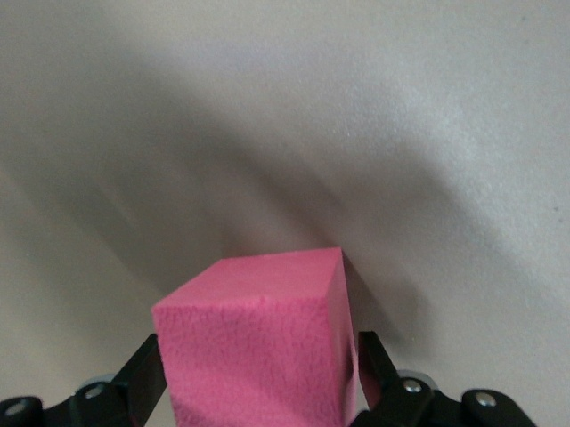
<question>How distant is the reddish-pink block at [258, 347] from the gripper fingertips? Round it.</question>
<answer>around 6cm</answer>
